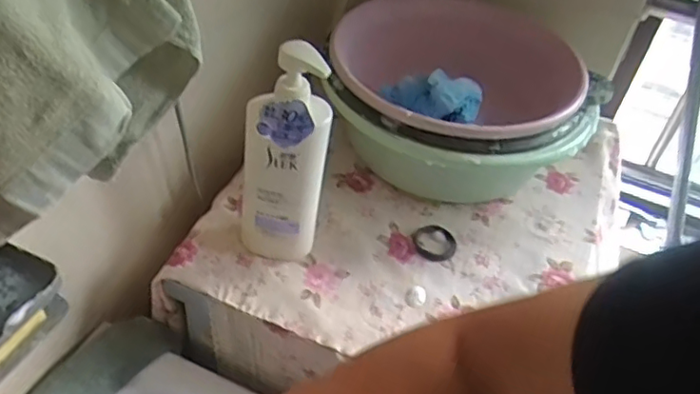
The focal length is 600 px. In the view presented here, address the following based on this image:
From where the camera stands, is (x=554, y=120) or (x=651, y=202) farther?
(x=651, y=202)

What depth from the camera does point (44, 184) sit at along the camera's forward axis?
0.40 meters

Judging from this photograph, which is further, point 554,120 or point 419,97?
point 419,97

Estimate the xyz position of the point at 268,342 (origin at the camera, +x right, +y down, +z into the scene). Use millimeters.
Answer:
(-90, 161, 669)

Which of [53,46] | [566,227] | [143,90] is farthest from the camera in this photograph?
[566,227]

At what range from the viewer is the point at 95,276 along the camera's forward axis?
0.71 meters

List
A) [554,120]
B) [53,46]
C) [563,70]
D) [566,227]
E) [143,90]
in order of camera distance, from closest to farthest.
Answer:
1. [53,46]
2. [143,90]
3. [554,120]
4. [566,227]
5. [563,70]

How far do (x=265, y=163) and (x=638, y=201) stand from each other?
0.92 meters

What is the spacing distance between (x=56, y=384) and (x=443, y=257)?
46.8 centimetres

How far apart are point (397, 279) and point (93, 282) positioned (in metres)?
0.36

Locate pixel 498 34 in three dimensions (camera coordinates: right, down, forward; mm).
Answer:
(230, -250, 929)

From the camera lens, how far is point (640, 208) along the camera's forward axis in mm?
1239

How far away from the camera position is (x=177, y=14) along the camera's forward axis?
425mm

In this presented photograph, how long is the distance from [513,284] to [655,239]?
62.7 centimetres

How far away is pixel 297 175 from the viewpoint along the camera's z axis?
63.5 cm

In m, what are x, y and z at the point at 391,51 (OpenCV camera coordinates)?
(0.072, -0.253, 1.047)

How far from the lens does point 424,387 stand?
0.950 ft

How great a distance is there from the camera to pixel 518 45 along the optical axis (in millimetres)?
907

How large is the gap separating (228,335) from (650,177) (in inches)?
34.36

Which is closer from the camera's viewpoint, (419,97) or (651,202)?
(419,97)

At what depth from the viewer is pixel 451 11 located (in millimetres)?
927

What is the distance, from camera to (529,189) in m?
0.86

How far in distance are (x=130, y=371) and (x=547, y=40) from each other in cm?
71.5
